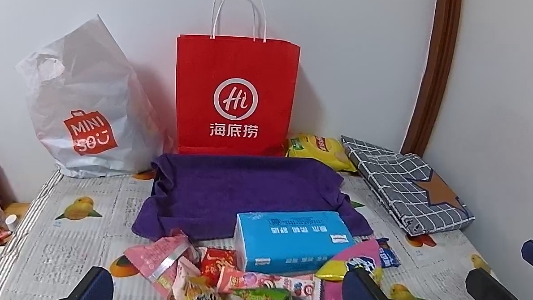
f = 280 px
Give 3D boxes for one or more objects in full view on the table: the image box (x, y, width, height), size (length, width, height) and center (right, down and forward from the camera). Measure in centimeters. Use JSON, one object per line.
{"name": "blue box", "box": [234, 211, 121, 63], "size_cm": [15.5, 7.5, 5.9], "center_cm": [3.7, 13.1, 34.8]}

